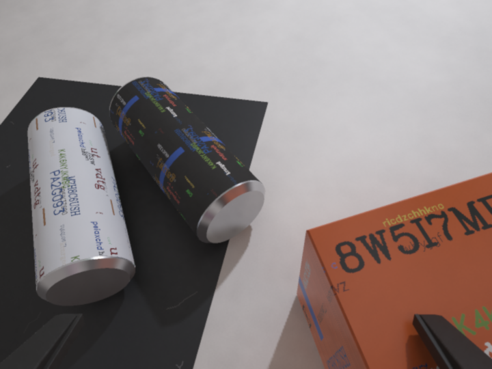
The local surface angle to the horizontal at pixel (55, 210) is 6 degrees.
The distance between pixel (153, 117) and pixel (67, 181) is 0.07 m.
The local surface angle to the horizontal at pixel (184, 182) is 35 degrees.
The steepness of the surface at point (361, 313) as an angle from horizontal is 0 degrees.
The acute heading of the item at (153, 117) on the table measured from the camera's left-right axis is 53 degrees.
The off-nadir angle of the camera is 33 degrees.
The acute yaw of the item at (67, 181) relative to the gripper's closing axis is 68 degrees.
